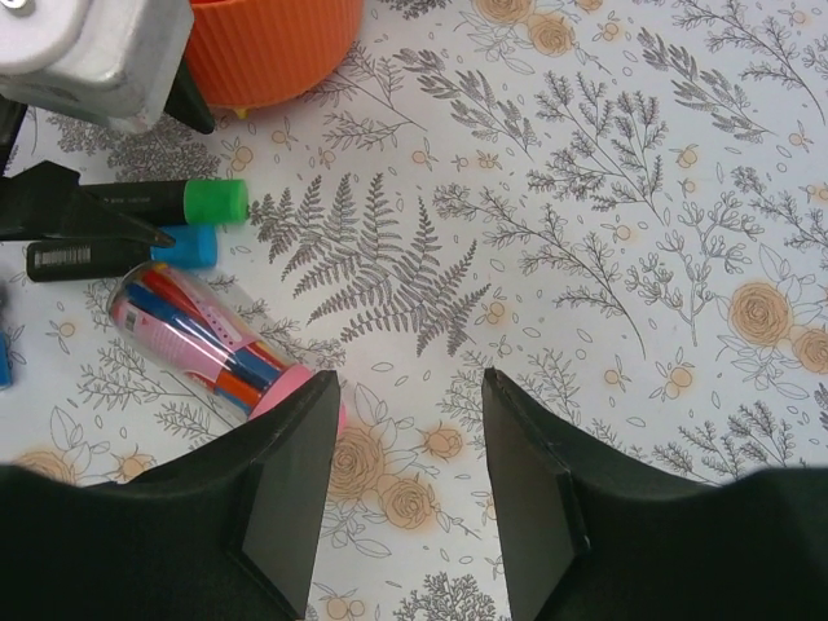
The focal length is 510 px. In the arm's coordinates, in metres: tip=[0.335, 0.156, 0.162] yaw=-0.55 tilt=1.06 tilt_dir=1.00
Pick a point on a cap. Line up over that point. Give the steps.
Cap: pixel (214, 201)
Going straight down, the gripper lands at: (403, 398)
Gap right in the picture ≈ -0.110 m
Gap up in the picture ≈ 0.111 m
Picture right, in the arm's axes = (cos(yaw), sin(yaw)) = (cos(-0.55), sin(-0.55)) = (0.853, -0.523)
Picture up, in the arm's axes = (-sin(yaw), cos(yaw)) = (0.523, 0.853)
Move = gap right × picture right + gap up × picture up = -0.110 × (0.853, -0.523) + 0.111 × (0.523, 0.853) = (-0.036, 0.152) m
Target = tip + move = (0.335, 0.156) + (-0.036, 0.152) = (0.299, 0.308) m
Length of the move = √((-0.036)² + 0.152²) = 0.156 m
Lined up before the move (within 0.02 m)? 0.156 ≥ 0.02, so no
